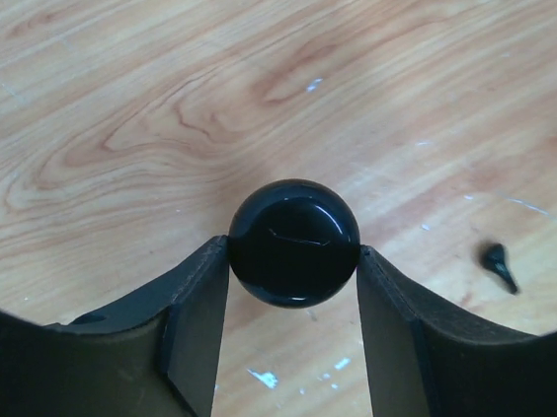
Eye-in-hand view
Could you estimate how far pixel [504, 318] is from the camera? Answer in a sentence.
The estimated depth of pixel [504, 318] from the camera is 0.216 metres.
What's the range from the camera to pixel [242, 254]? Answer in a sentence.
In camera coordinates, pixel [242, 254] has a depth of 0.137 metres.
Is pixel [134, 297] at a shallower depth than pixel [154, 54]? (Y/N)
Y.
